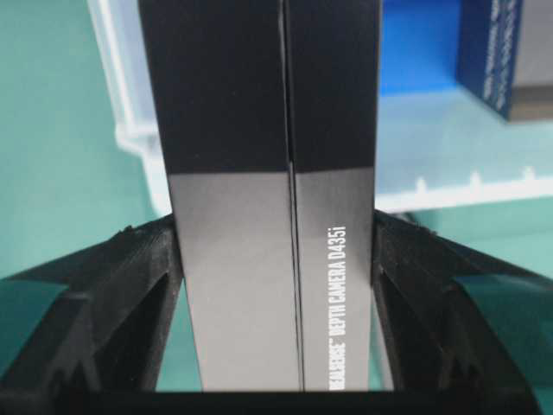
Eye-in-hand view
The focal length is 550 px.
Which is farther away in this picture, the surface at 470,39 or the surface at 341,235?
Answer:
The surface at 470,39
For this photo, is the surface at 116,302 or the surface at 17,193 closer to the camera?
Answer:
The surface at 116,302
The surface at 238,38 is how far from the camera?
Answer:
About 12.5 centimetres
